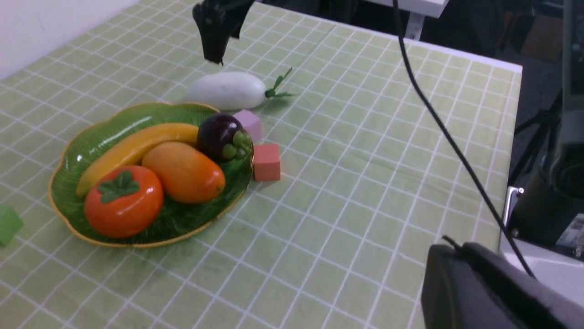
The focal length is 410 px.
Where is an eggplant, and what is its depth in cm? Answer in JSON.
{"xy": [224, 140], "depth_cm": 52.2}
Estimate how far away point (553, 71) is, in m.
2.144
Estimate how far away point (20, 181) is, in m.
0.543
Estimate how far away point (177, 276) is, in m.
0.455
